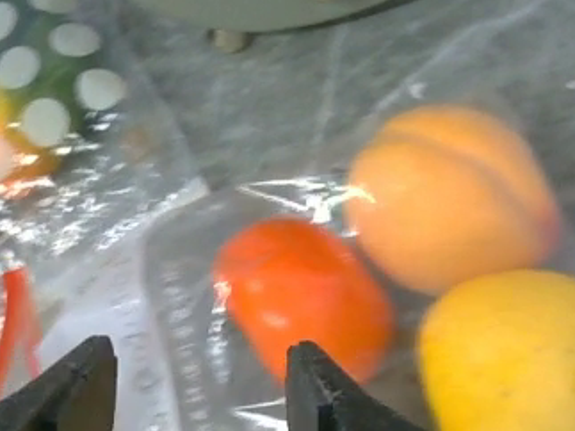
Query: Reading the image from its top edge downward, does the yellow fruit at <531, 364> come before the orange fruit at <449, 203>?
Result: no
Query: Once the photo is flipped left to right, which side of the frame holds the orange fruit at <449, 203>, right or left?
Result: left
